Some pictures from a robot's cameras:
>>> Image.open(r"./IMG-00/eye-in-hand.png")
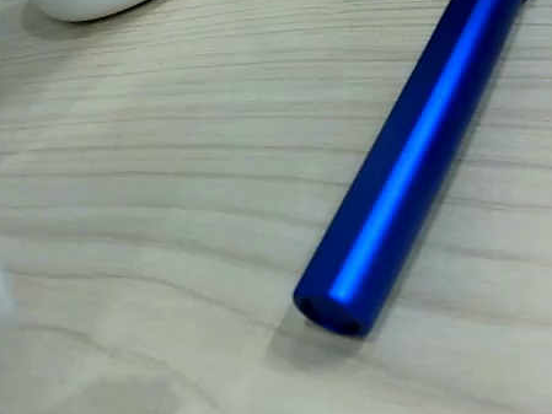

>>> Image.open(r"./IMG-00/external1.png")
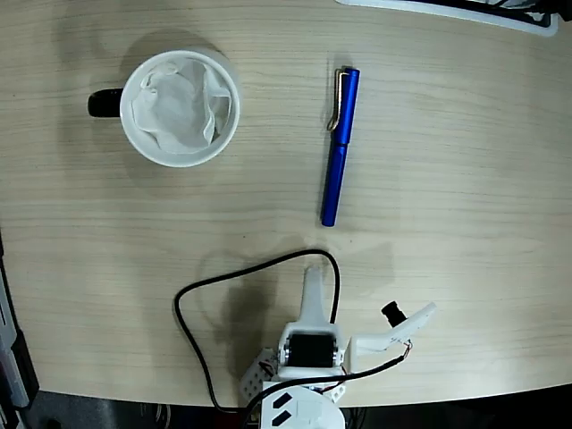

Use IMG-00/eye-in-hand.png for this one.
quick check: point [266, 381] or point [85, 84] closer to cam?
point [266, 381]

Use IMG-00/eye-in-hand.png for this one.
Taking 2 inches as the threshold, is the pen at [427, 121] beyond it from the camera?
Yes

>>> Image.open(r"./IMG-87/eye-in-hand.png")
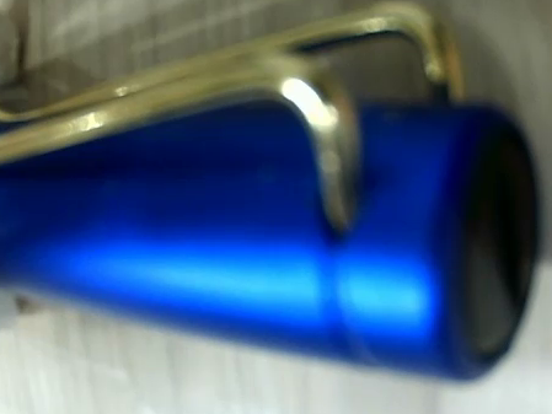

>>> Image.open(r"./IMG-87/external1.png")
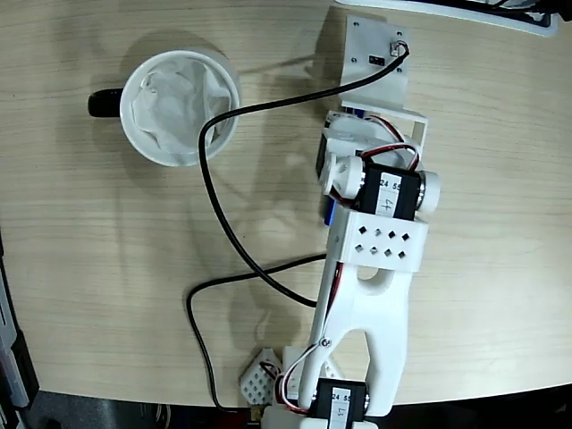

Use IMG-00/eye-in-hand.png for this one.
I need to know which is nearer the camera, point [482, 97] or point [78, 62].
Point [482, 97], it seems.

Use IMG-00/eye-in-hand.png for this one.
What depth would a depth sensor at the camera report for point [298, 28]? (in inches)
Its depth is about 5.6 inches.

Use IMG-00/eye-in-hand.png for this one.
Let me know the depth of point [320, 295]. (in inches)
Estimated at 3.4 inches.

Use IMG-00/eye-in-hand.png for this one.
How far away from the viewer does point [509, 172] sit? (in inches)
I'd estimate 3.9 inches.

